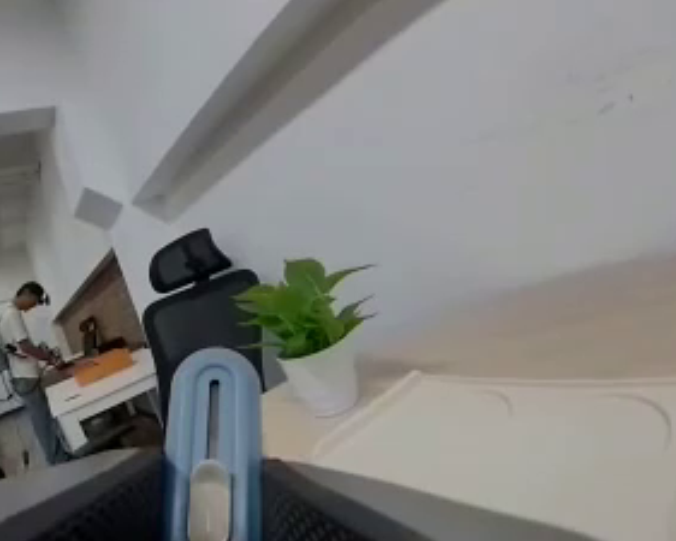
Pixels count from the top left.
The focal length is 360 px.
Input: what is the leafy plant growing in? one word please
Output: pot
Input: Which of these two is further from the camera: the point at [205, 534], the point at [330, 460]?
Output: point at [330, 460]
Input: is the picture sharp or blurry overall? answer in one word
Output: blurry
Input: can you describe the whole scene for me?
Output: it's a tilted view of a bright indoor workspace with white walls, a potted green plant on a light wooden surface and a pale tray beside it. a black office chair stands behind, and a blue and black gripper-like part fills the bottom of the view. off to the left, a person with something on their head is working at a white table with an orange box on it.
Input: Please estimate how far the point at [205, 534] lies from the point at [506, 10]. Report lengths in cm. No need to be exact. Just the number.
Output: 85
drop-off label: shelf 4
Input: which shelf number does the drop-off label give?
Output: shelf 4
